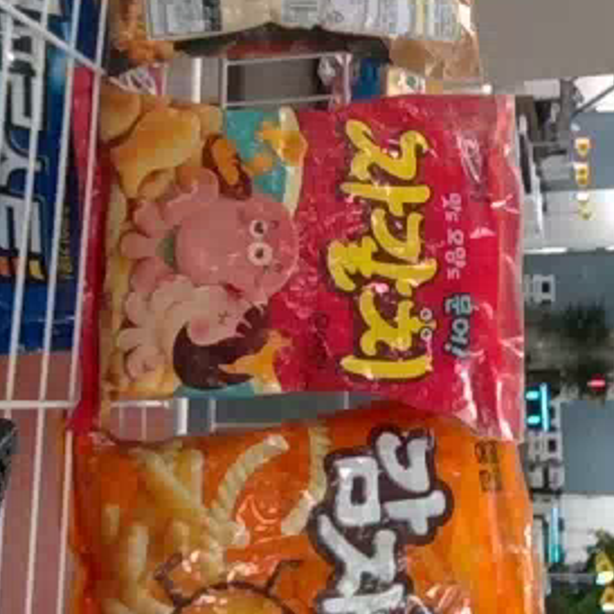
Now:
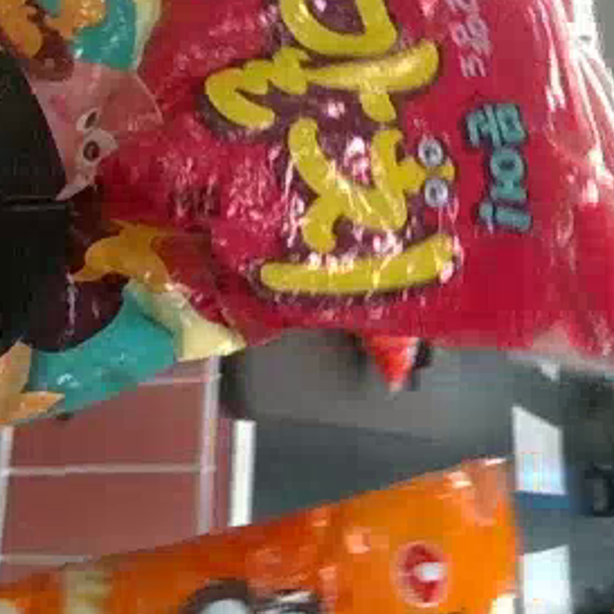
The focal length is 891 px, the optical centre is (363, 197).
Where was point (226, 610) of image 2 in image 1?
[388, 438]
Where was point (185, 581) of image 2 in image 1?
[366, 425]
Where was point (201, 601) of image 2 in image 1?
[375, 434]
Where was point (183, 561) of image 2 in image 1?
[362, 416]
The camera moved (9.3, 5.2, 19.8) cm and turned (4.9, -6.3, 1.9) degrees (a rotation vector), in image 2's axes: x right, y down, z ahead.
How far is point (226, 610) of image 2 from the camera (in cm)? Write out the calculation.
Same point in image 1: (388, 438)
Lens distortion: small
With the camera's turn undone = (388, 438) rotated by (-4.9, 6.3, -1.9) degrees = (498, 522)
Disparity in x = 498 − 226 = 272 px
Pixels from centre = 498 − 363 = 135 px
Depth = (focal length × move right − pixels from centre × move ahead) ÷ disparity = (891 × 9.3 − 135 × 19.8) ÷ 272 = (8286.3 − 2673) ÷ 272 = 5613.3 ÷ 272 = 20.6 cm
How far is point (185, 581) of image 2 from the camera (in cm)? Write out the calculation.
Same point in image 1: (366, 425)
Lens distortion: small
With the camera's turn undone = (366, 425) rotated by (-4.9, 6.3, -1.9) degrees = (475, 508)
Disparity in x = 475 − 185 = 290 px
Pixels from centre = 475 − 363 = 112 px
Depth = (focal length × move right − pixels from centre × move ahead) ÷ disparity = (891 × 9.3 − 112 × 19.8) ÷ 290 = (8286.3 − 2217.6) ÷ 290 = 6068.7 ÷ 290 = 20.9 cm
